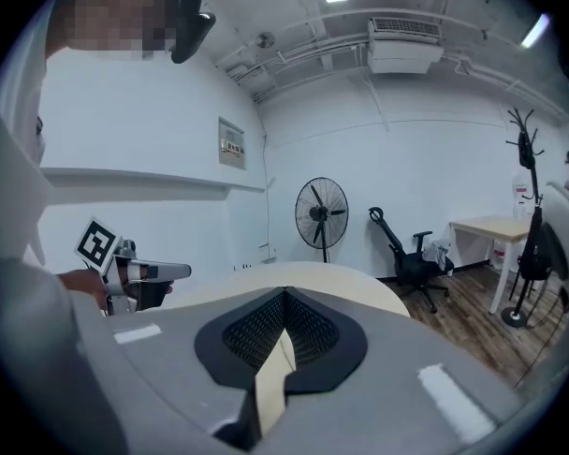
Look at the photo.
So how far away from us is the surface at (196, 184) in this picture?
1.16 metres.
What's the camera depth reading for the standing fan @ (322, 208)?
1.48 metres.
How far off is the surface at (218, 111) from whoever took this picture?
1.17 metres.
